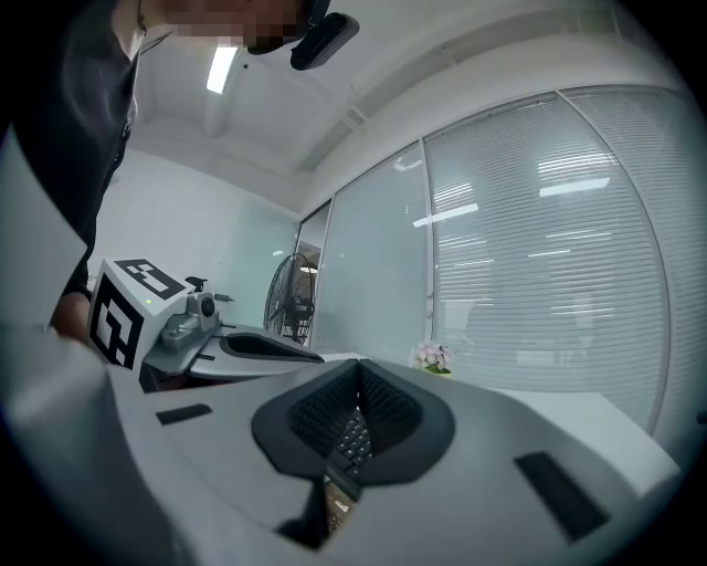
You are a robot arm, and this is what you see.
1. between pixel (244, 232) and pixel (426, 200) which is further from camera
Pixel (244, 232) sits farther back.
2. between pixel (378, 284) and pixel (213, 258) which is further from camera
Pixel (213, 258) sits farther back.
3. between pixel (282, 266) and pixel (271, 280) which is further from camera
Pixel (271, 280) sits farther back.
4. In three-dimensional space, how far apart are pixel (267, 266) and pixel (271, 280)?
That's roughly 0.18 m.
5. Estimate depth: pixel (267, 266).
2.03 m, roughly.
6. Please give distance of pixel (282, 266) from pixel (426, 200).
The distance is about 1.08 m.
